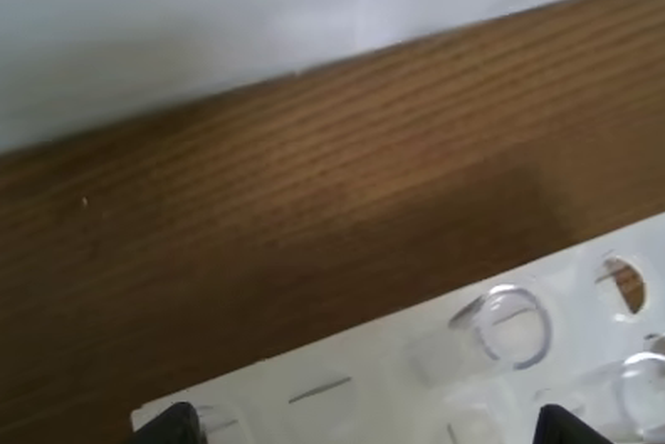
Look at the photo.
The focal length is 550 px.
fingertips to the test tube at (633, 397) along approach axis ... 4.0cm.
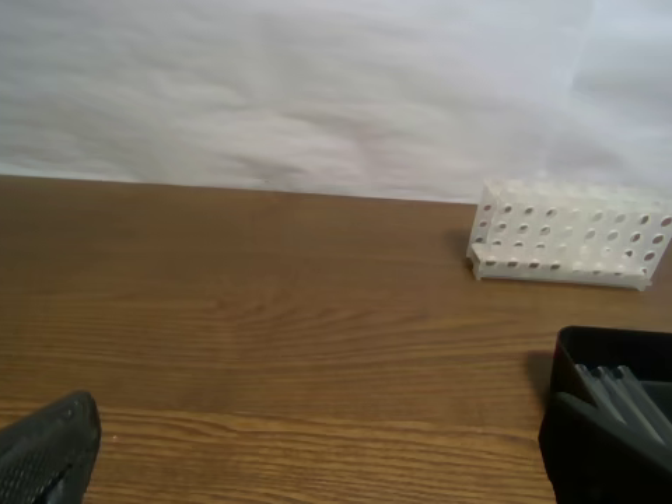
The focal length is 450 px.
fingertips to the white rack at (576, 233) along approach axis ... 33.7cm.
